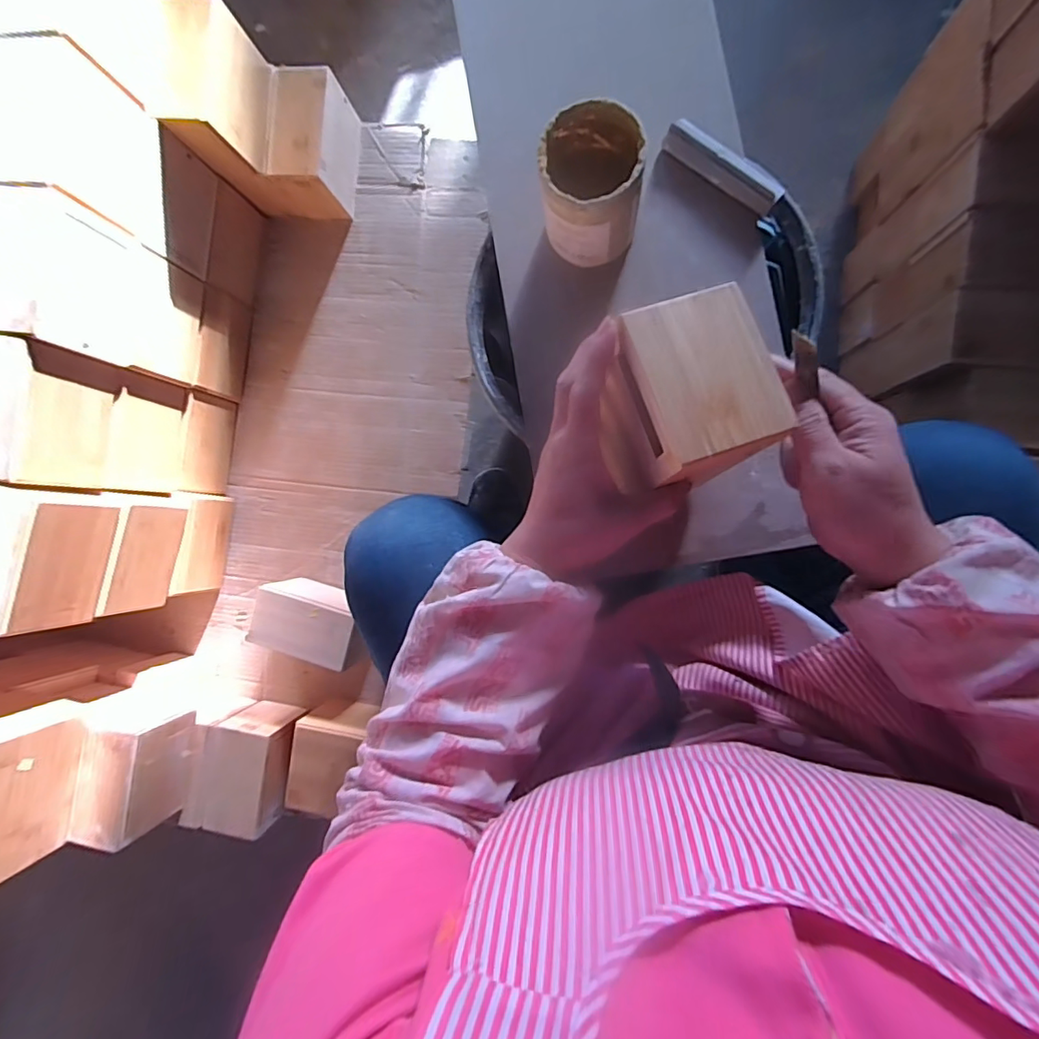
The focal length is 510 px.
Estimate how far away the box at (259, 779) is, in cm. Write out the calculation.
Edge pixels: (263, 700), (231, 837)
Real span ≈ 20.5 cm
Apparent span = √((263 - 231)² + (837 - 700)²) = 141 px
Depth = focal length · real span / apparent span = 510 · 20.5 / 141 = 74.1 cm
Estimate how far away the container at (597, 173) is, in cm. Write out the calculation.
Edge pixels: (594, 99), (587, 268)
Real span ≈ 14.2 cm
Apparent span = √((594 - 587)² + (268 - 99)²) = 169 px
Depth = focal length · real span / apparent span = 510 · 14.2 / 169 = 42.9 cm
